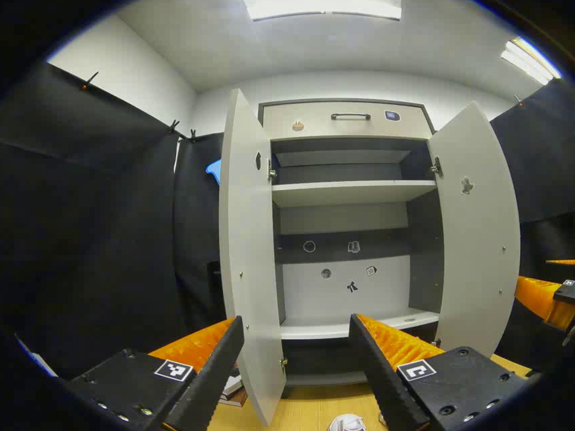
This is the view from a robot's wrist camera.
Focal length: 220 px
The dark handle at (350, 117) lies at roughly 51.7 cm from the camera.
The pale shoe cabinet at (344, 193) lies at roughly 56.4 cm from the camera.
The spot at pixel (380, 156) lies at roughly 64.7 cm from the camera.
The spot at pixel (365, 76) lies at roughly 145.9 cm from the camera.
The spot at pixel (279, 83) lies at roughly 152.2 cm from the camera.
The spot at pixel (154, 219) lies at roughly 83.0 cm from the camera.
